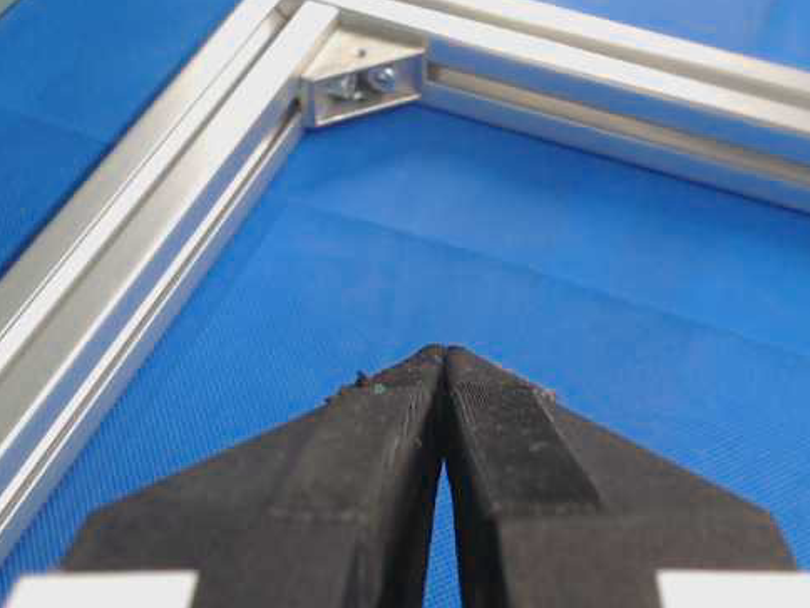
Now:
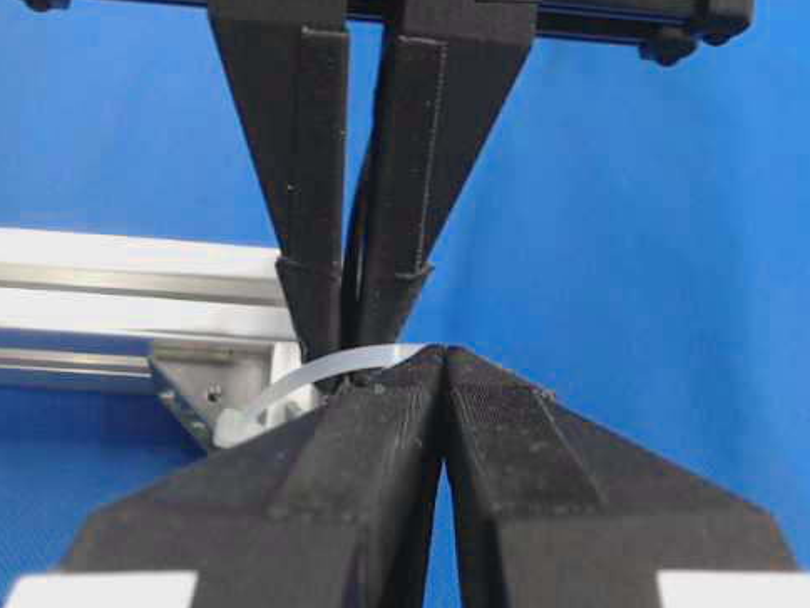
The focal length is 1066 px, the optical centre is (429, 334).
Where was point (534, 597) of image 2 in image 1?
on the gripper
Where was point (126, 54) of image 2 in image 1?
out of view
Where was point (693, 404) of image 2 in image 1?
out of view
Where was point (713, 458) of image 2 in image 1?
out of view
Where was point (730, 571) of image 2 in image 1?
on the gripper
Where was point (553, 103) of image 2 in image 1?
out of view
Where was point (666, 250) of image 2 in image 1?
out of view
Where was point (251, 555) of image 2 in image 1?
on the gripper
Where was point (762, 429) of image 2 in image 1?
out of view
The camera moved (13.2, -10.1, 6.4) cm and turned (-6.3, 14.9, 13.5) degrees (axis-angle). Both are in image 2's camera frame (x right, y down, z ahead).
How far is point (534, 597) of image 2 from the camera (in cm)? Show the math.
Same point in image 1: it moves with the camera, so can't triangulate
Estimated depth: about 6.7 cm
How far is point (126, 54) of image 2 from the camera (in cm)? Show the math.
Same point in image 1: out of view, so can't triangulate
Estimated depth: about 34.1 cm
